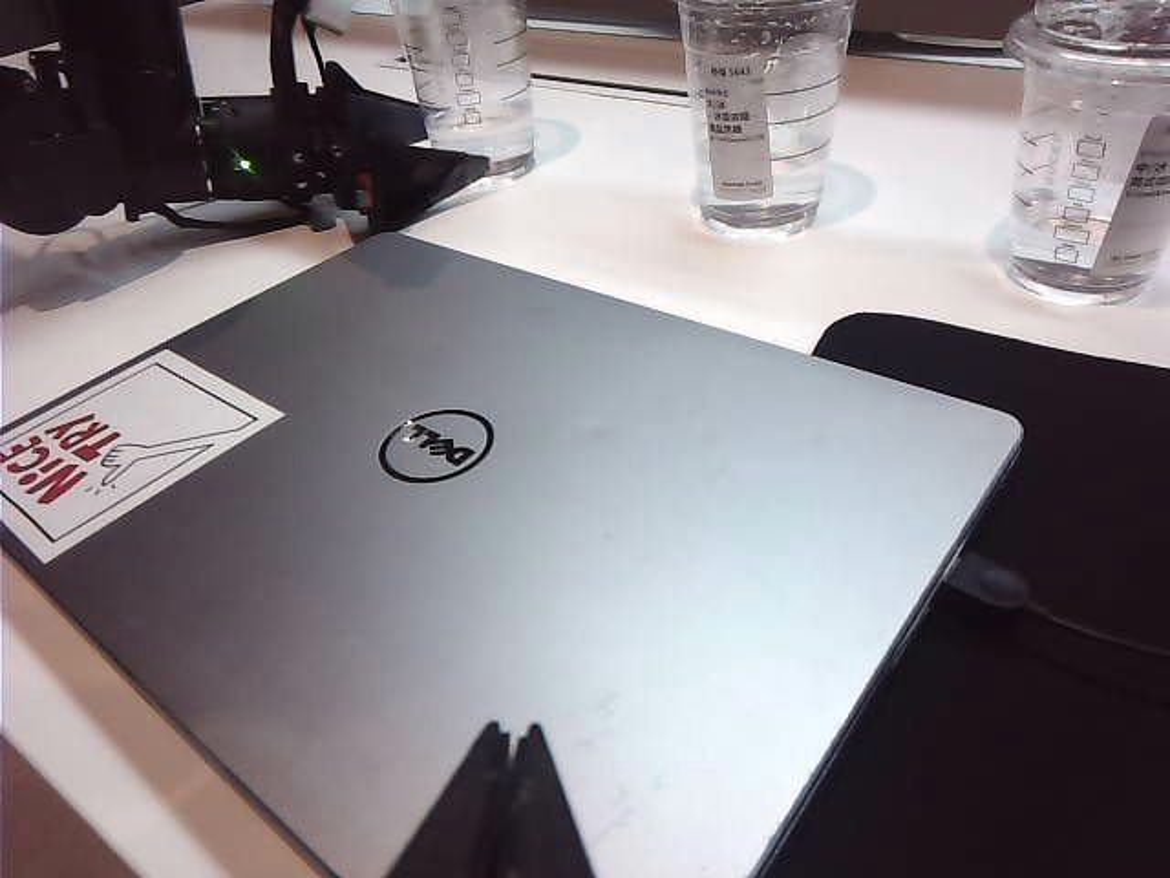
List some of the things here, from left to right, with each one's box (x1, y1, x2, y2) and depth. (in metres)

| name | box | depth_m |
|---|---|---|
| silver Dell laptop | [0, 236, 1020, 878] | 0.265 |
| clear plastic cup | [391, 0, 534, 179] | 0.486 |
| clear plastic cup | [678, 0, 854, 238] | 0.378 |
| black mat | [766, 315, 1170, 878] | 0.201 |
| clear plastic cup | [1005, 0, 1170, 304] | 0.331 |

